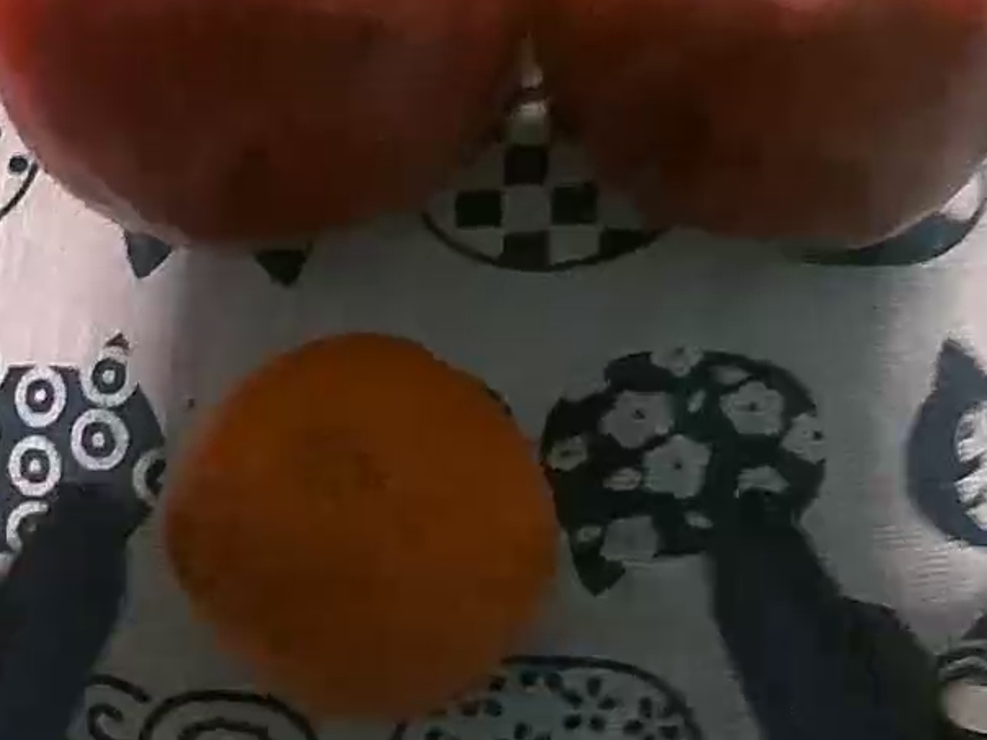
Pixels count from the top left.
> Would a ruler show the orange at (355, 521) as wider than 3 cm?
Yes
